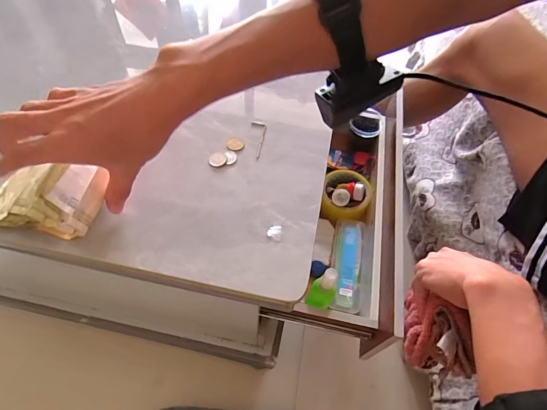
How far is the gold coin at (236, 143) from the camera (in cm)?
39.8
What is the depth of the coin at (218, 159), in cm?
38.3
